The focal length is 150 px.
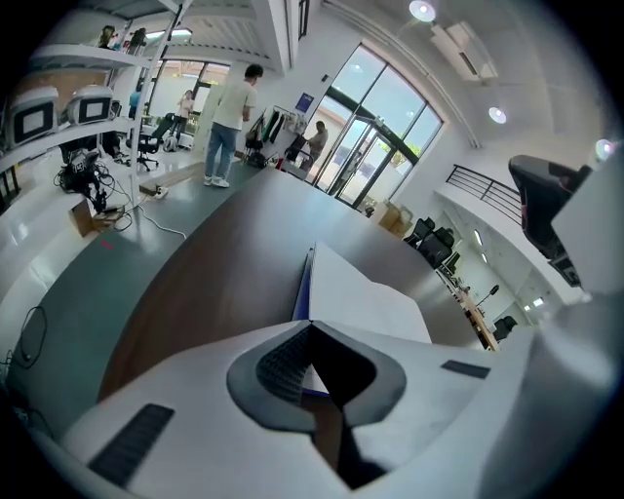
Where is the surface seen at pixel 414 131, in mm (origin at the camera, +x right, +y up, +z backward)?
(3380, 3865, -3422)

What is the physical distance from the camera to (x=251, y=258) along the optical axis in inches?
9.41

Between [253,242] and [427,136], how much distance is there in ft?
21.29

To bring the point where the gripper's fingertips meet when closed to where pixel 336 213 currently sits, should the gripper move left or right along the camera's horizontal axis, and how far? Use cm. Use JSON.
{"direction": "right", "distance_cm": 10.1}

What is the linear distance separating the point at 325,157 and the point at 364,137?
1.33 meters

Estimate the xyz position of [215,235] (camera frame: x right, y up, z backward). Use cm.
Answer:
(-16.8, 2.5, -23.3)

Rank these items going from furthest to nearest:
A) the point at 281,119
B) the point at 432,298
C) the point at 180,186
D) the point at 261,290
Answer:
the point at 281,119 > the point at 180,186 > the point at 432,298 > the point at 261,290

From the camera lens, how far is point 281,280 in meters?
0.24

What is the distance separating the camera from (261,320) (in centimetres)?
18.1

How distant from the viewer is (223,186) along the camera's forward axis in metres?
2.11

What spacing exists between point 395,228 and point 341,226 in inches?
182.25

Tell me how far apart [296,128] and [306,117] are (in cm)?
51.1

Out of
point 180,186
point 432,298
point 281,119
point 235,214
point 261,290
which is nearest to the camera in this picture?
point 261,290

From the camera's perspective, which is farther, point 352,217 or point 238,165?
point 238,165

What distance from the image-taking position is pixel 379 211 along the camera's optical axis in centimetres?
421.7

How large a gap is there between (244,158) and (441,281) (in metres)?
4.19

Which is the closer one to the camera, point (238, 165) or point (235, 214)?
point (235, 214)

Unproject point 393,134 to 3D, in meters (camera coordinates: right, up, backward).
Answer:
(2.537, 3.537, -3.513)

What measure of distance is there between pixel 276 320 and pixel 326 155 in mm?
4704

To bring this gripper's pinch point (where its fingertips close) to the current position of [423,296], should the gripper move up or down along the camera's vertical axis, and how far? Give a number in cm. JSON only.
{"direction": "down", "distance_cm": 12.9}

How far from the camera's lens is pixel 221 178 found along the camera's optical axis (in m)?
2.07

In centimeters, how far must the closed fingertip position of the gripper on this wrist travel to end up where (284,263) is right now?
17.2

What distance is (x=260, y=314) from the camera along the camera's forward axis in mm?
186

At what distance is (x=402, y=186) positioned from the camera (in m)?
4.43

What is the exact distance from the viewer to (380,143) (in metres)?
3.74

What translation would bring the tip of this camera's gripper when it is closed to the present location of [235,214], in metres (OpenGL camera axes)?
(-0.171, 0.128, -0.182)
